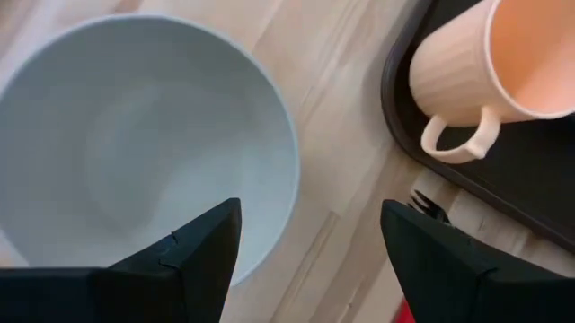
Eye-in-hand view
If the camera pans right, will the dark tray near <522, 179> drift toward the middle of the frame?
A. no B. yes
B. yes
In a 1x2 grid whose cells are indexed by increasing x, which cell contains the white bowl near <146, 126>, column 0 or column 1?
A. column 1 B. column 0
B. column 0
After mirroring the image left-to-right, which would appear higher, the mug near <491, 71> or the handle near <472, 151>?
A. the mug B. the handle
A. the mug
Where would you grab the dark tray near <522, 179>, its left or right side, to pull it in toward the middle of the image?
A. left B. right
A. left
